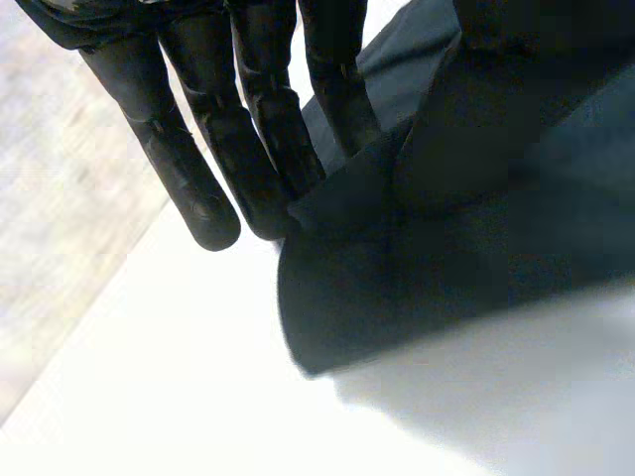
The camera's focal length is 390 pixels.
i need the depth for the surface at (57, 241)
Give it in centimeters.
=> approximately 47.1 cm
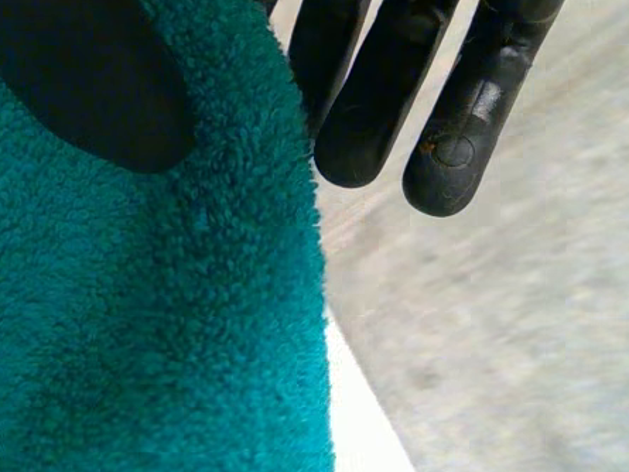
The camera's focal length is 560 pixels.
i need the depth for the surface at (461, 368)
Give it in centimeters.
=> approximately 64.9 cm
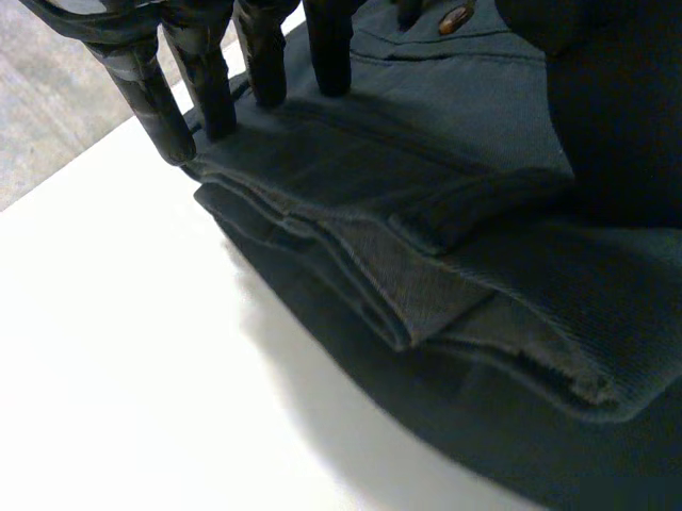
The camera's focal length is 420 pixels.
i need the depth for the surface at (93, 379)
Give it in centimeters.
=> approximately 20.2 cm
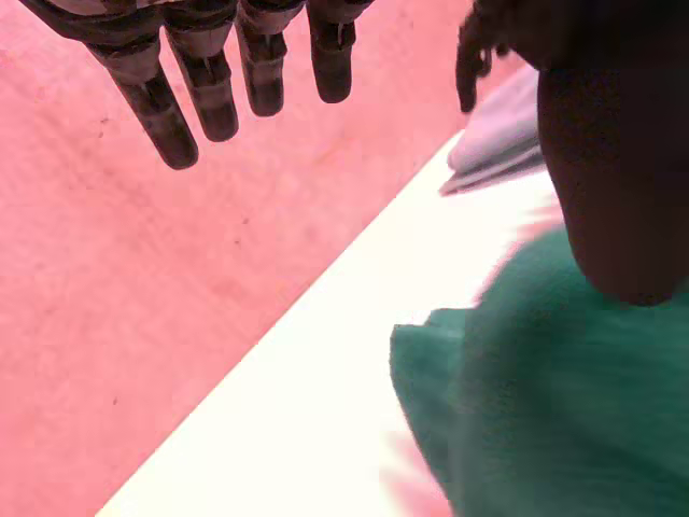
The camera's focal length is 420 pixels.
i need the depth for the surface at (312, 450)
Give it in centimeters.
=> approximately 37.5 cm
